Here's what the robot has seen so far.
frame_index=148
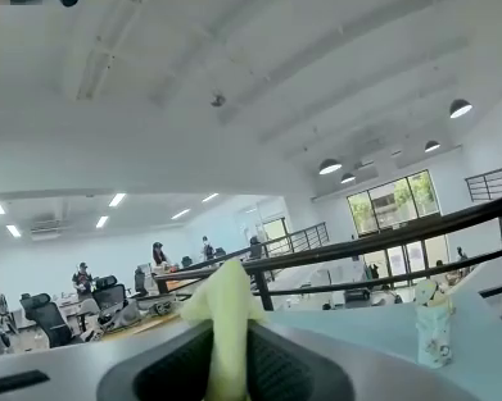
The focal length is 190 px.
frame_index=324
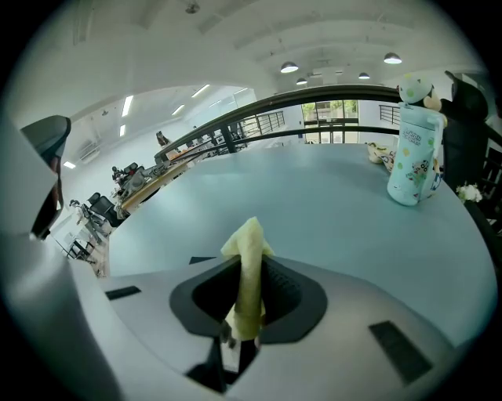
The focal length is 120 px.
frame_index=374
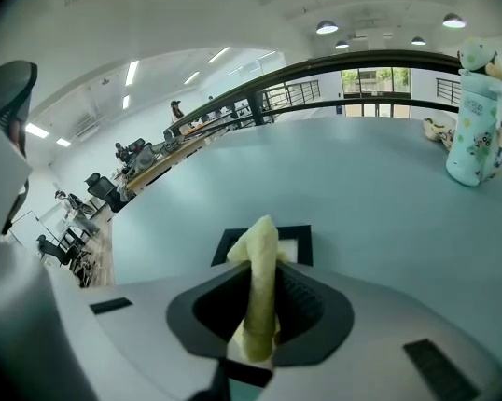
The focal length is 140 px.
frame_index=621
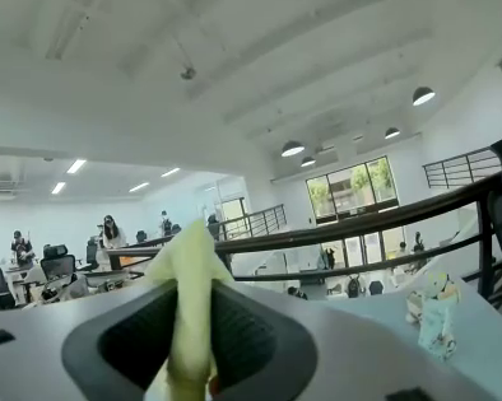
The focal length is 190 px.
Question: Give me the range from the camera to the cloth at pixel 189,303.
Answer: roughly 0.3 feet

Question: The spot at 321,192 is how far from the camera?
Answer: roughly 22.3 feet

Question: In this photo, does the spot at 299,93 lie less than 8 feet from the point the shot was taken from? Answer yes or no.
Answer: no

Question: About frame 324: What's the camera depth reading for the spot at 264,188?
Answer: roughly 0.9 feet

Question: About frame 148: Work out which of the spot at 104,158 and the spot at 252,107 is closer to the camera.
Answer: the spot at 104,158

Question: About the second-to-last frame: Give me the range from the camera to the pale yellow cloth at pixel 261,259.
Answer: roughly 0.3 feet

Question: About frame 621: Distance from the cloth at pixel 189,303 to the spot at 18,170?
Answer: roughly 20.7 feet

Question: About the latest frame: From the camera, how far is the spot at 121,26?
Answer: roughly 4.5 feet

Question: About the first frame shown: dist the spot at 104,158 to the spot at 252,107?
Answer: roughly 9.9 feet

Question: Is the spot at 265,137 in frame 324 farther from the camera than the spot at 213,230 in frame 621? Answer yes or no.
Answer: no

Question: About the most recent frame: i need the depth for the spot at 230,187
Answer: roughly 19.0 feet

